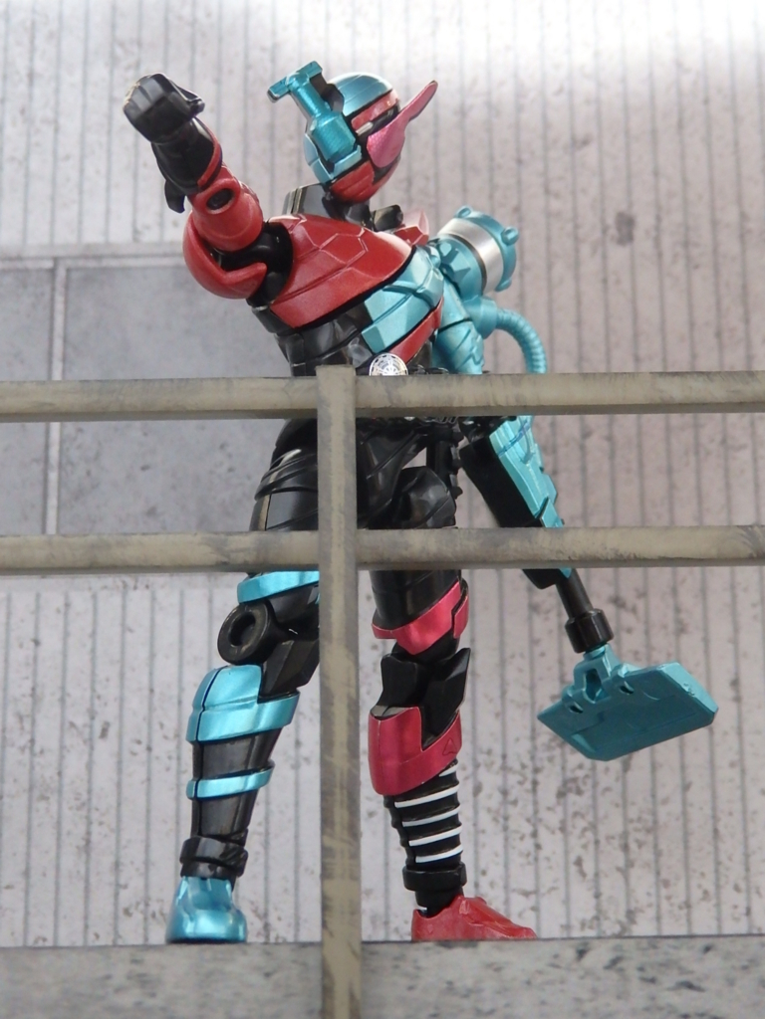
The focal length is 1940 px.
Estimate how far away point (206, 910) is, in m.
0.27
